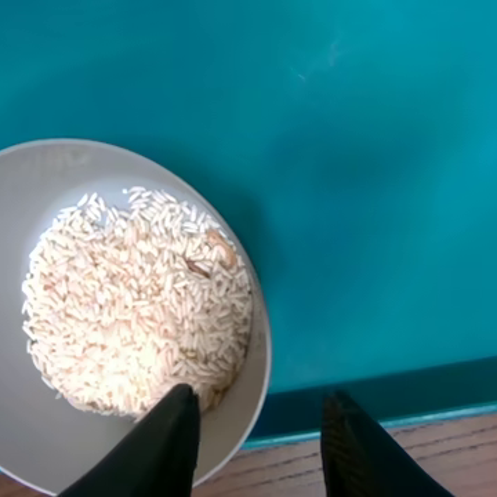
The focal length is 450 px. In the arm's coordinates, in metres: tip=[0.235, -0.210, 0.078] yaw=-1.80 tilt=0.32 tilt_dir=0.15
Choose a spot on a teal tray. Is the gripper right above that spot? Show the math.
Teal tray: pixel (348, 116)
Going straight down, the gripper lands at: (285, 301)
Offset right in the image ≈ 0.021 m
Offset up in the image ≈ 0.071 m
Image right, in the arm's axes = (cos(yaw), sin(yaw)) = (cos(-1.80), sin(-1.80)) = (-0.227, -0.974)
Image up, in the arm's axes = (-sin(yaw), cos(yaw)) = (0.974, -0.227)
Move = offset right · image right + offset up · image up = 0.021 · (-0.227, -0.974) + 0.071 · (0.974, -0.227) = (0.064, -0.037) m
New position = tip + move = (0.235, -0.210) + (0.064, -0.037) = (0.299, -0.247) m
Distance to move = √(0.064² + (-0.037)²) = 0.074 m
Lined up (within 0.02 m)? 0.074 ≥ 0.02, so no
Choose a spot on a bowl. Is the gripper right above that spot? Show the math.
Bowl: pixel (44, 441)
Going straight down, the gripper lands at: (285, 301)
Offset right in the image ≈ -0.085 m
Offset up in the image ≈ -0.048 m
Image right, in the arm's axes = (cos(yaw), sin(yaw)) = (cos(-1.80), sin(-1.80)) = (-0.227, -0.974)
Image up, in the arm's axes = (-sin(yaw), cos(yaw)) = (0.974, -0.227)
Move = offset right · image right + offset up · image up = -0.085 · (-0.227, -0.974) + (-0.048) · (0.974, -0.227) = (-0.027, 0.094) m
New position = tip + move = (0.235, -0.210) + (-0.027, 0.094) = (0.208, -0.116) m
Distance to move = √((-0.027)² + 0.094²) = 0.098 m
Lined up (within 0.02 m)? 0.098 ≥ 0.02, so no
